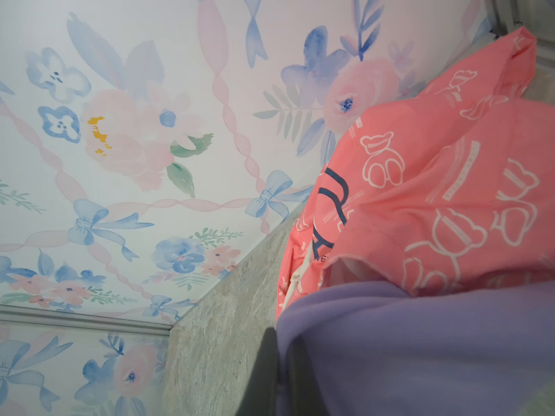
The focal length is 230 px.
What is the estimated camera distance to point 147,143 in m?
0.44

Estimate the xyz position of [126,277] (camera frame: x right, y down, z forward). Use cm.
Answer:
(-42.8, 18.5, 67.4)

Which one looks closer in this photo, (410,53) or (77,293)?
(410,53)

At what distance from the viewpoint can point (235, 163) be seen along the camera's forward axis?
494mm

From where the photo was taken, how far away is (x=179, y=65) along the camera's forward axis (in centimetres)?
36.7

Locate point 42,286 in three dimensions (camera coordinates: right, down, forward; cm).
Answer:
(-63.1, 19.6, 63.7)

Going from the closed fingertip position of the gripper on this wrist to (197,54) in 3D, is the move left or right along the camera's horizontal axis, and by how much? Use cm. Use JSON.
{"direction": "left", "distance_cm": 12.3}

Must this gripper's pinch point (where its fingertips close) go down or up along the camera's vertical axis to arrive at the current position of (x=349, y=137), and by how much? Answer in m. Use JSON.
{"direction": "up", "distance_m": 0.127}

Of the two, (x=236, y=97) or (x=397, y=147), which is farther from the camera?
(x=236, y=97)

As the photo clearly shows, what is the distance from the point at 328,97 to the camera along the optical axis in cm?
43.4

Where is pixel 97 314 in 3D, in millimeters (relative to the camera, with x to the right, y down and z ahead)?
(-580, 323, 767)

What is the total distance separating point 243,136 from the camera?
1.504 feet

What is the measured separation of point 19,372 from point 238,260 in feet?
2.02

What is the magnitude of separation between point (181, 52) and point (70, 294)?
0.71 m

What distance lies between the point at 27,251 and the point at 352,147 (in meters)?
0.75

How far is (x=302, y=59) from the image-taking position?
15.22 inches

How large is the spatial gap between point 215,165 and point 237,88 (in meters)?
0.15

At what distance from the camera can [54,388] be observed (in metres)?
0.64

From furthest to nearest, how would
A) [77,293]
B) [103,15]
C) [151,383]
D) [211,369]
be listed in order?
1. [151,383]
2. [77,293]
3. [211,369]
4. [103,15]

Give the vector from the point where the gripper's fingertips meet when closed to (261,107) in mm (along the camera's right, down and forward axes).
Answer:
(-31, -223, 332)

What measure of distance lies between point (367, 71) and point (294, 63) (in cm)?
13.5

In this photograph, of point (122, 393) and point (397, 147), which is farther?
point (122, 393)

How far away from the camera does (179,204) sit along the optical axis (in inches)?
21.25

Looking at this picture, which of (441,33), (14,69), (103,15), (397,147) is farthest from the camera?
(441,33)

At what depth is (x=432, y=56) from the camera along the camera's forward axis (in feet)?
1.36

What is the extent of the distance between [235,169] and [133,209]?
245mm

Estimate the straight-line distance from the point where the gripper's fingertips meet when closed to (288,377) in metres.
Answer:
0.02
